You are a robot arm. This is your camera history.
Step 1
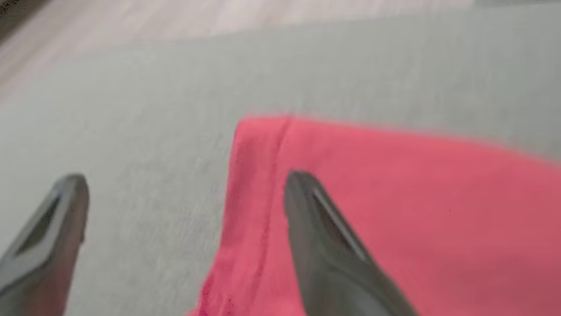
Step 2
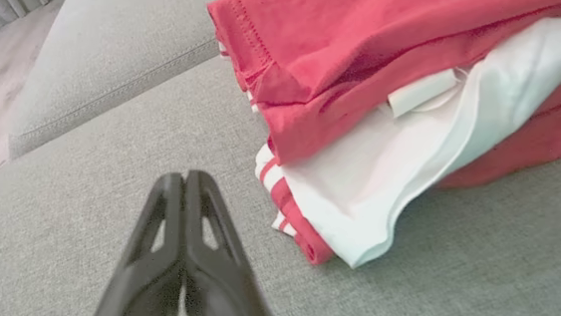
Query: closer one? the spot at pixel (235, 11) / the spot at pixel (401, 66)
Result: the spot at pixel (401, 66)
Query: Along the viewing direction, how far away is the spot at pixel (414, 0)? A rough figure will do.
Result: around 230 mm
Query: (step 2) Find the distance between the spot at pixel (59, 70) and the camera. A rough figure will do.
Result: around 641 mm
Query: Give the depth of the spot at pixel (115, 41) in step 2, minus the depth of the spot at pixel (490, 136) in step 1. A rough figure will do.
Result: 411 mm
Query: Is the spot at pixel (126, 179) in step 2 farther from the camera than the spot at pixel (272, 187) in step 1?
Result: yes
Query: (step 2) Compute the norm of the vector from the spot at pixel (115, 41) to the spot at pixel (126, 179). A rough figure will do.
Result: around 395 mm
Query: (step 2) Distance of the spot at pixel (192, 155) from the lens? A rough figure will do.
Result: around 294 mm
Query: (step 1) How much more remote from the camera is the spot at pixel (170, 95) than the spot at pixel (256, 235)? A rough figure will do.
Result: around 177 mm
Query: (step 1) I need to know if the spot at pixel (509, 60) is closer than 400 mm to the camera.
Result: yes
